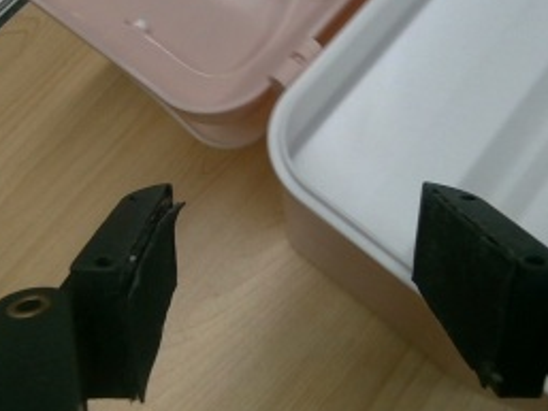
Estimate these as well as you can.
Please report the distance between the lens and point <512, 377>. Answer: About 78 millimetres.
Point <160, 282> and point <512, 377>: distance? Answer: About 62 millimetres.
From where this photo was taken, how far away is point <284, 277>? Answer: About 263 millimetres.
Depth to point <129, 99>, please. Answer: About 294 millimetres.
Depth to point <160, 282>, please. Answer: About 87 millimetres.
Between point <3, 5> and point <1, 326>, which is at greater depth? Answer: Point <3, 5>.
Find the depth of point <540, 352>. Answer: About 76 millimetres.
